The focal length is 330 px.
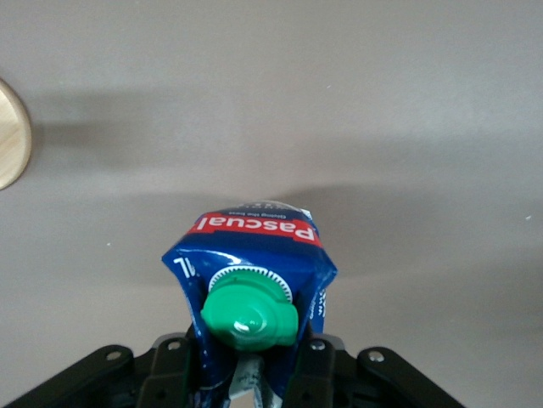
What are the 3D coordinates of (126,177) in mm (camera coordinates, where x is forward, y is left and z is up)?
(331, 149, 31)

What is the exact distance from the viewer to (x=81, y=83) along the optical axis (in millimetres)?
312

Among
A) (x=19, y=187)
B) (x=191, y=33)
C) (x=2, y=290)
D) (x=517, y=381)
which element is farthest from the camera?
(x=517, y=381)

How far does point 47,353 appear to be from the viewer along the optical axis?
370mm

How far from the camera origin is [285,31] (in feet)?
1.005

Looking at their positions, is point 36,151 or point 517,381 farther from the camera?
point 517,381

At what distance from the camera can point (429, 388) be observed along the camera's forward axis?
9.4cm

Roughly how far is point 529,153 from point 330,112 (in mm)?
210

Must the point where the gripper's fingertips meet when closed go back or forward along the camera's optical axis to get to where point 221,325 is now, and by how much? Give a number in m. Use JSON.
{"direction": "back", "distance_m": 0.052}

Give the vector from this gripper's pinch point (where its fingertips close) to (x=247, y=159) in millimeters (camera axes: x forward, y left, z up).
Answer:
(166, 17, 111)

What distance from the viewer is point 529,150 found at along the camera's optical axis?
33.3 centimetres

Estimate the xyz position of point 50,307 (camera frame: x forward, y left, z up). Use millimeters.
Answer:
(359, 246, -109)

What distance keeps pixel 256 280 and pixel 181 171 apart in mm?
244

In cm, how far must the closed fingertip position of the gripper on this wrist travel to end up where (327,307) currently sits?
21.7

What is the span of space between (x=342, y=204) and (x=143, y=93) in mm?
225

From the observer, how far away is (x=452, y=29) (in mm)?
309

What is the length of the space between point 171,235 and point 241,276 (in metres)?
0.250

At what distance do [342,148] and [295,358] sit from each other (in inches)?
9.79

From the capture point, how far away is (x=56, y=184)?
1.087 feet

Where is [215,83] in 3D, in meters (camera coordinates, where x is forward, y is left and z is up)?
(0.315, 0.057, 0.119)

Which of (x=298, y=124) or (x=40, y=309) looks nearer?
(x=298, y=124)

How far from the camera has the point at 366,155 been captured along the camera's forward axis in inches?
13.05

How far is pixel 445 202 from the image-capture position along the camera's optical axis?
0.343 metres

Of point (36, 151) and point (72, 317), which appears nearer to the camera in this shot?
point (36, 151)

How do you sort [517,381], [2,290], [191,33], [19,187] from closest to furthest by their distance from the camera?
[191,33]
[19,187]
[2,290]
[517,381]

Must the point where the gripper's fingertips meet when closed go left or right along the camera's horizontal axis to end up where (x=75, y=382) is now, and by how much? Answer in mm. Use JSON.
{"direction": "left", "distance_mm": 48}

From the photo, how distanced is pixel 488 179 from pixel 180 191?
0.318m
